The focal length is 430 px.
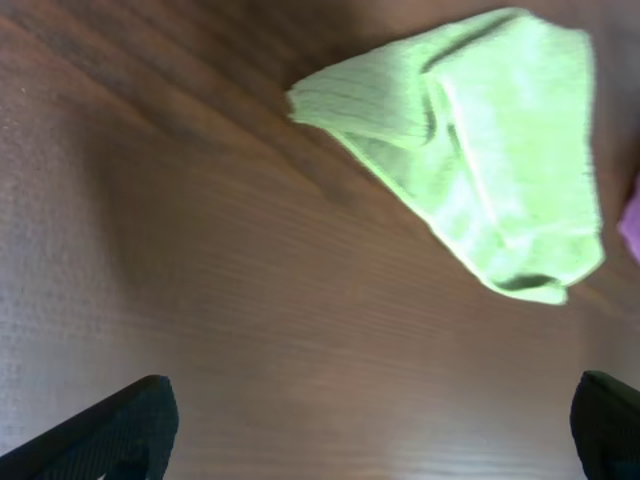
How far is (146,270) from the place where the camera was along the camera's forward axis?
195mm

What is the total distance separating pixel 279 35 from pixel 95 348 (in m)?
0.163

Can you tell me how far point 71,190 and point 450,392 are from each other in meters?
0.264

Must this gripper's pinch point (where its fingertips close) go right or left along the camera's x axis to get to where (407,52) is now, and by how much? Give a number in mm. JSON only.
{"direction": "right", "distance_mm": 38}

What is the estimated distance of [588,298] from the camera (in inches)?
15.63

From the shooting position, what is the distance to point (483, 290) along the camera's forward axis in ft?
1.026

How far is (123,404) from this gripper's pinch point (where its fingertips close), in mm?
47

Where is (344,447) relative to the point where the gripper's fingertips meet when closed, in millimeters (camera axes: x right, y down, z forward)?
(6, 92, 167)

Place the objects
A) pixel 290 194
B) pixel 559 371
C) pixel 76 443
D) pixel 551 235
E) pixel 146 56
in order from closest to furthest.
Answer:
1. pixel 76 443
2. pixel 146 56
3. pixel 290 194
4. pixel 551 235
5. pixel 559 371

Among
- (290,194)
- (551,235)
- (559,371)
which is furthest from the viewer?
(559,371)

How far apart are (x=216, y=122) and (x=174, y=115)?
0.018 meters

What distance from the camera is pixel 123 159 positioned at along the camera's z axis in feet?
0.610

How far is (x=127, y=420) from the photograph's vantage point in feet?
0.272

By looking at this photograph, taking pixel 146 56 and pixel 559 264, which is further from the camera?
pixel 559 264

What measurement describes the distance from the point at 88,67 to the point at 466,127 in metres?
0.193

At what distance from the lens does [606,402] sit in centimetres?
7.1

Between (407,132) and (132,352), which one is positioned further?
(407,132)

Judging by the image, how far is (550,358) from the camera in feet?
1.221

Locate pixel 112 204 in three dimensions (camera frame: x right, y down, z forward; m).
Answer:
(-0.084, -0.014, 0.186)

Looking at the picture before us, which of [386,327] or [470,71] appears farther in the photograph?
[386,327]

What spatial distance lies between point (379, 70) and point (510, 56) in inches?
3.64

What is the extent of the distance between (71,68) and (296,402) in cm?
18.7

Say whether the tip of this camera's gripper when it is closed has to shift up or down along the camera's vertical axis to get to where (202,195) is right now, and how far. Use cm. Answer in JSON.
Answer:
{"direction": "up", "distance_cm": 5.4}

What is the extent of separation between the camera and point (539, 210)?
0.302 m

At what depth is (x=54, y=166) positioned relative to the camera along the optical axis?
174 mm

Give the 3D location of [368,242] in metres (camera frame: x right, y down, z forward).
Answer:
(0.029, 0.001, 0.254)

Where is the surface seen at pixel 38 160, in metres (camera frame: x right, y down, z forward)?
(-0.104, -0.029, 0.172)
